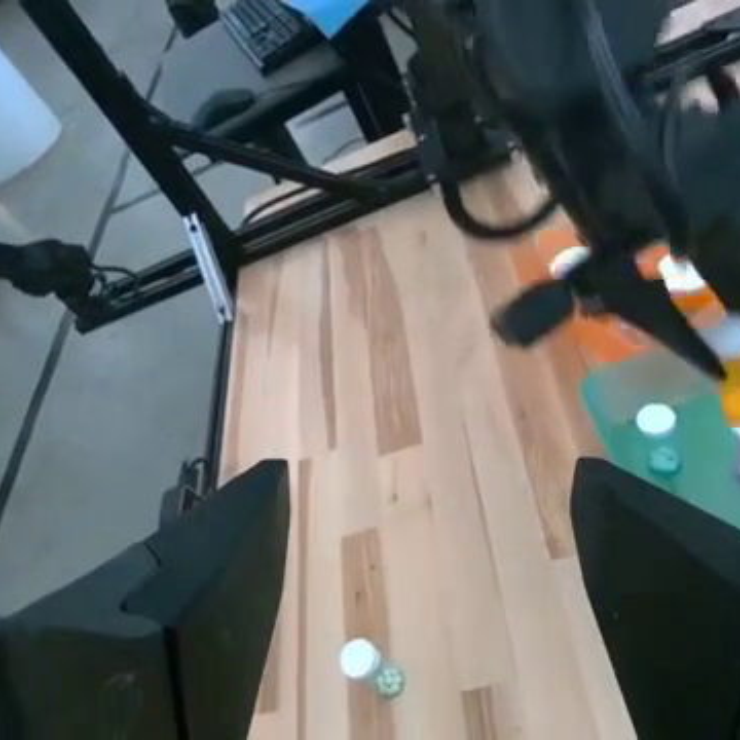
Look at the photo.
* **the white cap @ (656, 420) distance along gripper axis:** 35.1 cm
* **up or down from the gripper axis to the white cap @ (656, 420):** Down
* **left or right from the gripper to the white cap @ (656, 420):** Right
